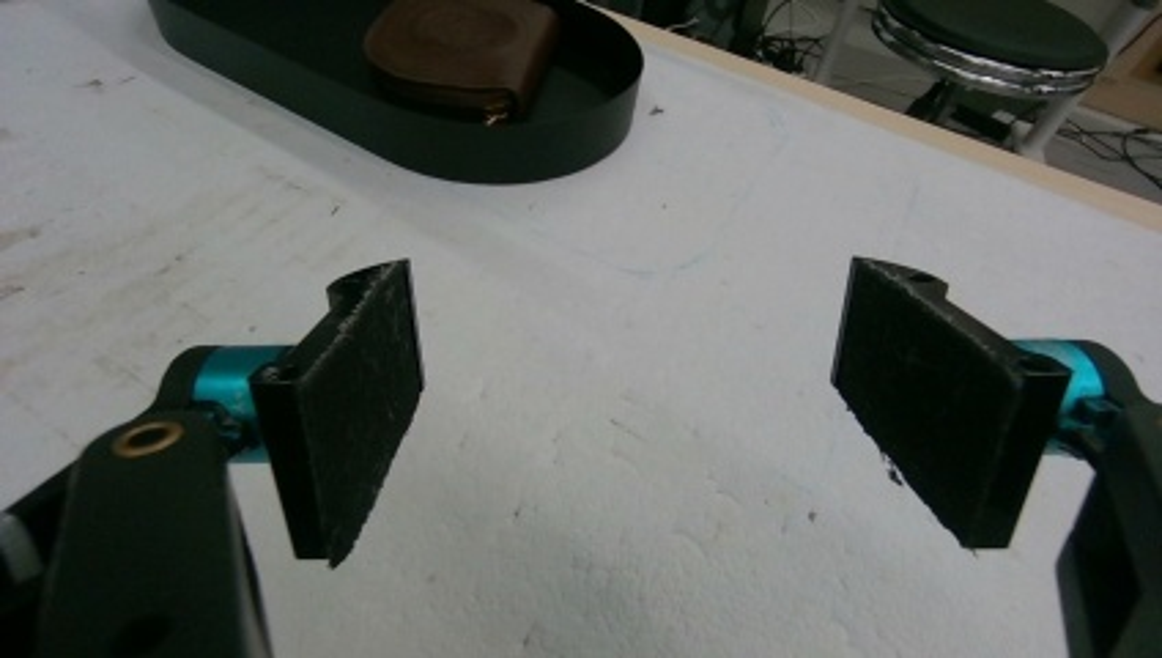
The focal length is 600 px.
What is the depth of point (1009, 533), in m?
0.079
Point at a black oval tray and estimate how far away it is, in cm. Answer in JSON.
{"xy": [549, 135], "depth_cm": 25.6}
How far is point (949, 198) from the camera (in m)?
0.298
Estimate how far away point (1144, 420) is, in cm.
7.1
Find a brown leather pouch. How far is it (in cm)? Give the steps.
Location: (461, 47)
Edge pixels: (368, 63), (549, 63)
Span in pixels = 549 - 368 = 181 px
True span ~ 9.1 cm
Depth = focal length * true span / span in pixels = 600 * 9.1 / 181 = 30.2 cm
